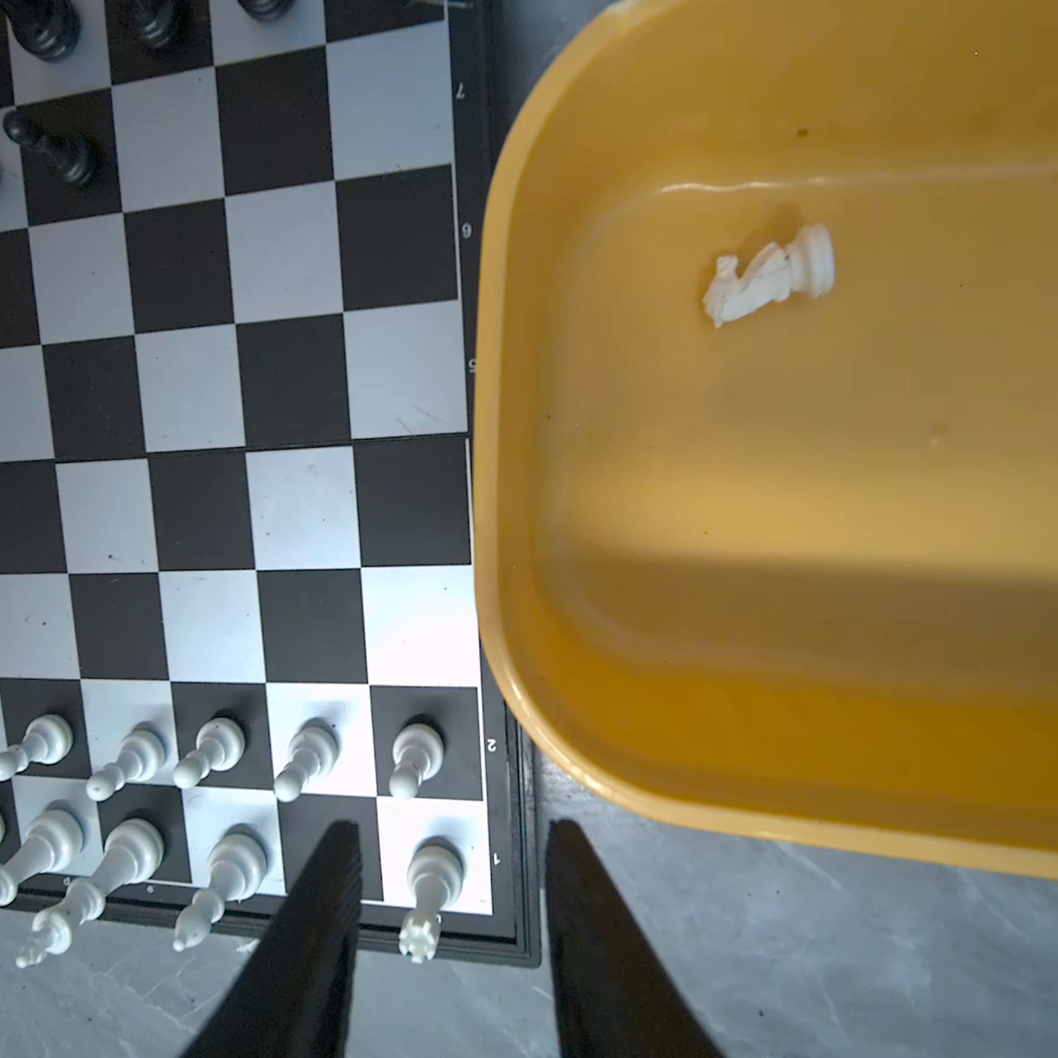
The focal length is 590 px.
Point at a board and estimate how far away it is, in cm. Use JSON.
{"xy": [92, 424], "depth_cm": 19.9}
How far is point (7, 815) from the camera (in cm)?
22.4
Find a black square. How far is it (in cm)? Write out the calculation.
Pixel: (397, 207)
Edge pixels: (340, 242), (455, 233)
Size in pixels = sqrt((455 - 340)**2 + (242 - 233)**2) = 115 px
Real size ~ 3.5 cm
Distance = focal length * real size / size in pixels = 590 * 3.5 / 115 = 18.0 cm
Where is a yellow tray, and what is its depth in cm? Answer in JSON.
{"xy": [897, 545], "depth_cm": 17.2}
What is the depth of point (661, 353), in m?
0.178
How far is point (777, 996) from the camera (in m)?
0.196
